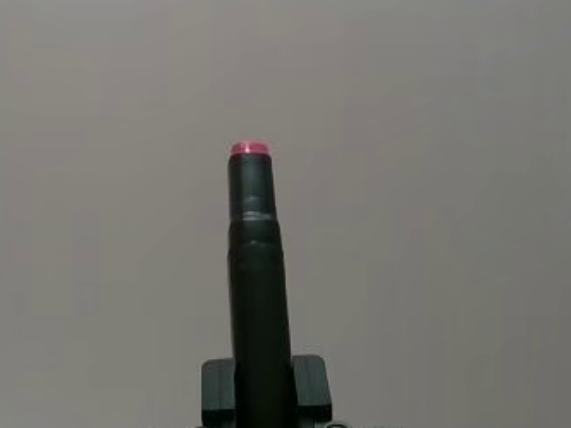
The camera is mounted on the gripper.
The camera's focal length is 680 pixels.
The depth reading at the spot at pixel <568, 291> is 34.6 centimeters.
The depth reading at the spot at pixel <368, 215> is 38.5 centimeters.
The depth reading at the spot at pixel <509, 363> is 35.8 centimeters.
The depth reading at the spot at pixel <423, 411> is 37.6 centimeters.
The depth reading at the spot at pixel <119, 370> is 45.7 centimeters.
